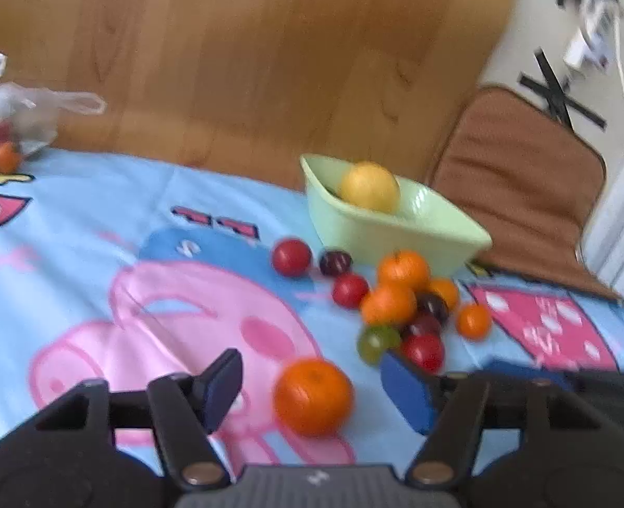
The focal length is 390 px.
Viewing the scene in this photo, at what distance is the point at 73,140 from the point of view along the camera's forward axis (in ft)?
1.281

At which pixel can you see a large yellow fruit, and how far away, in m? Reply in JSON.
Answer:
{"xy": [369, 186], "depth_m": 0.388}

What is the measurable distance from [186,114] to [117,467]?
18.48 inches

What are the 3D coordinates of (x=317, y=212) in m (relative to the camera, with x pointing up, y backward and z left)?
(0.037, -0.350, -0.005)

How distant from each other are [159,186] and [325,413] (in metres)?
0.290

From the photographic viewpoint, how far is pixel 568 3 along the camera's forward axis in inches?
16.31

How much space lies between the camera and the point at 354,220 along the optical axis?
0.301m

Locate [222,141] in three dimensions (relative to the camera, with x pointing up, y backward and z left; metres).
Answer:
(0.144, -0.476, 0.115)

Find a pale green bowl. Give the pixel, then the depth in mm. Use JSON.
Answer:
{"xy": [444, 234], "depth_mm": 312}

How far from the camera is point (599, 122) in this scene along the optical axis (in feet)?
1.734

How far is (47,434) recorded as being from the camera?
0.060 metres

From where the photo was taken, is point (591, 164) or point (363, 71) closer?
point (363, 71)

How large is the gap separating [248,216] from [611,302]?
0.556 m

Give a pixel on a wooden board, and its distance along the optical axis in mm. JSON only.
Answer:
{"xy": [230, 38], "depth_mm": 406}

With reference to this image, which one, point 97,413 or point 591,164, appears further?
point 591,164

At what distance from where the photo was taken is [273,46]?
0.417 meters

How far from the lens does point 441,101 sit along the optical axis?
0.485 m

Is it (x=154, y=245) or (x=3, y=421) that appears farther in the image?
(x=154, y=245)

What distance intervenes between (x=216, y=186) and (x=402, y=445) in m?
0.320

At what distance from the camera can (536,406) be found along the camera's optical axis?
7.6 centimetres

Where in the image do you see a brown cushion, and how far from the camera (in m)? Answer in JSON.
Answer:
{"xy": [517, 190], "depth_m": 0.554}
